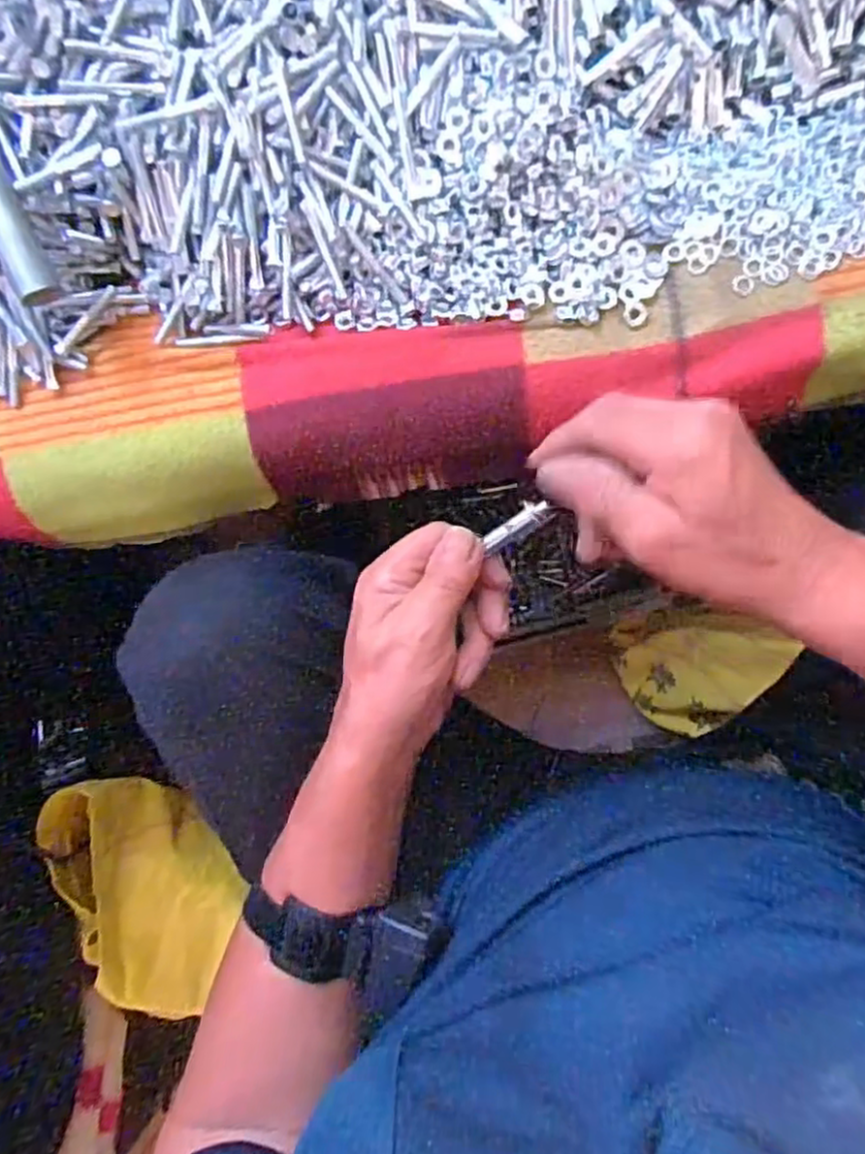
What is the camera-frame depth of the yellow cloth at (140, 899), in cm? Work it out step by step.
Opposite edges: (143, 778), (144, 1014)
Physical size across the line of sight ≈ 20.6 cm
Size in the image = sqrt((144 - 143)^2 + (1014 - 778)^2) = 236 px
Focal length ≈ 700 px
Depth = focal length * physical size / size in the image = 700 * 20.6 / 236 = 61.1 cm
